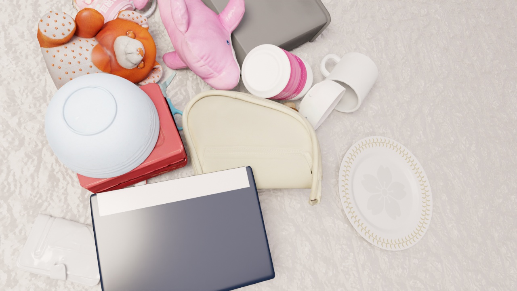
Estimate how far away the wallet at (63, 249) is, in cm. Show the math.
Edges: (18, 256), (99, 276)
Physical span ≈ 11.9 cm
Span in pixels = √((99 − 18)² + (276 − 256)²) = 83 px
Focal length ≈ 370 px
Depth = focal length × physical span / span in pixels = 370 × 11.9 / 83 = 53.0 cm
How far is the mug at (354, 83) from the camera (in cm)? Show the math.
Edges: (348, 52), (348, 113)
Physical span ≈ 12.7 cm
Span in pixels = 113 − 52 = 61 px
Depth = focal length × physical span / span in pixels = 370 × 12.7 / 61 = 77.0 cm
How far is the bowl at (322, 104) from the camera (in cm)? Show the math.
Edges: (337, 82), (307, 119)
Physical span ≈ 9.4 cm
Span in pixels = √((337 − 307)² + (119 − 82)²) = 48 px
Depth = focal length × physical span / span in pixels = 370 × 9.4 / 48 = 72.5 cm
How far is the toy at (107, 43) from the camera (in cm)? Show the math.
Edges: (41, 49), (155, 44)
Physical span ≈ 18.3 cm
Span in pixels = √((155 − 41)² + (49 − 44)²) = 114 px
Depth = focal length × physical span / span in pixels = 370 × 18.3 / 114 = 59.4 cm
